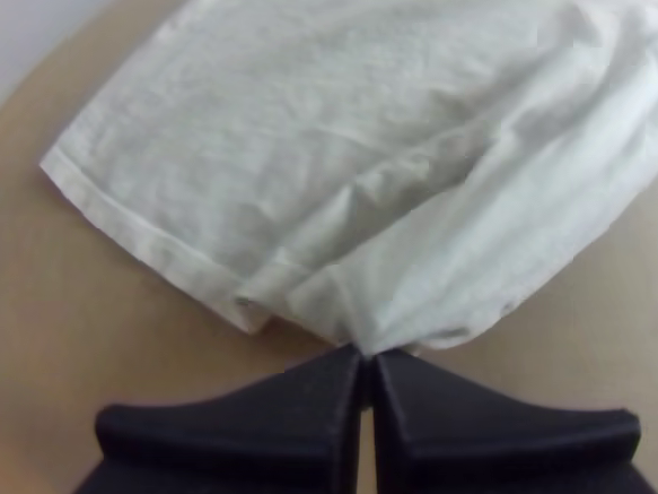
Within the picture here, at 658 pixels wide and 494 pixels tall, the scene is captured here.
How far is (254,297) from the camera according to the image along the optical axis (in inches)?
6.95

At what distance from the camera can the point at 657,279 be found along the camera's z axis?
0.14 m

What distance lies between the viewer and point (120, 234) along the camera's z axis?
221mm

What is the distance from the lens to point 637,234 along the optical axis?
0.15 metres

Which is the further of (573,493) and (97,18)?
(97,18)

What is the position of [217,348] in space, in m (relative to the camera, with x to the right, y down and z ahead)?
(-0.055, 0.049, 0.181)

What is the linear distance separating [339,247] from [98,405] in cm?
17.1

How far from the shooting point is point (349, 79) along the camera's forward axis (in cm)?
21.4

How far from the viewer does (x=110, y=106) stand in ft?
0.88

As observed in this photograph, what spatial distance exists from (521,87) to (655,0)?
0.20 meters

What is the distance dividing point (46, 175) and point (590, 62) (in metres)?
0.41

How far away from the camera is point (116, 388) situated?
189 mm

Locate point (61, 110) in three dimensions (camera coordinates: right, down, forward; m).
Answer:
(-0.267, -0.133, 0.300)

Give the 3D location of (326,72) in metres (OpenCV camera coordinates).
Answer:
(-0.003, -0.105, 0.219)

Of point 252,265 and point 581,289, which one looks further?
point 252,265

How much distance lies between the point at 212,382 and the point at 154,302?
5.8 cm

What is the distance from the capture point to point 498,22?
20.5cm

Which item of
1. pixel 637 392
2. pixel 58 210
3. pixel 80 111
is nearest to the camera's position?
pixel 637 392

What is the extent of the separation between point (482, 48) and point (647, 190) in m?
0.13

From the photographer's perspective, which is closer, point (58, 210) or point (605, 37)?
point (605, 37)

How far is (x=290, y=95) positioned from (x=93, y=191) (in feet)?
0.51

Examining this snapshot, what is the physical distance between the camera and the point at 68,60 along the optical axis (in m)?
0.34

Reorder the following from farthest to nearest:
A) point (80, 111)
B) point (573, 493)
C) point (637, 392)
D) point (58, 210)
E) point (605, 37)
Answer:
point (80, 111)
point (58, 210)
point (605, 37)
point (637, 392)
point (573, 493)
